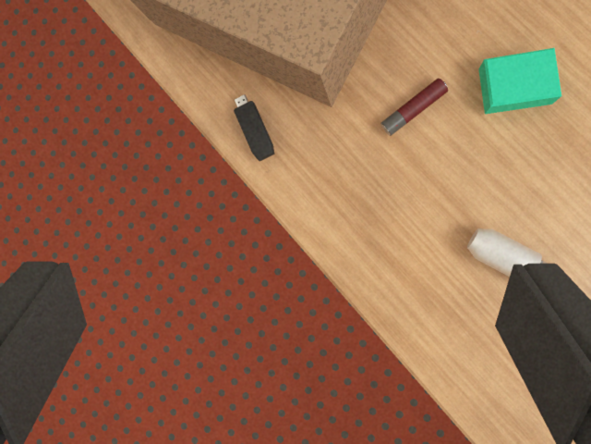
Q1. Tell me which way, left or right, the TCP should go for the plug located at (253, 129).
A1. Left.

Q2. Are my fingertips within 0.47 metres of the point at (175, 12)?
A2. Yes.

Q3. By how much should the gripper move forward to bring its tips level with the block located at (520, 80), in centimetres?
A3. 18.7 centimetres.

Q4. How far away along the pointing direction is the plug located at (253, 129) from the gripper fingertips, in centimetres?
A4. 20.9 centimetres.

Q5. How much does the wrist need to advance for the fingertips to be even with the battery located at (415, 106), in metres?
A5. 0.197 metres.

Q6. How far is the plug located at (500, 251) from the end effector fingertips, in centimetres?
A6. 19.4 centimetres.

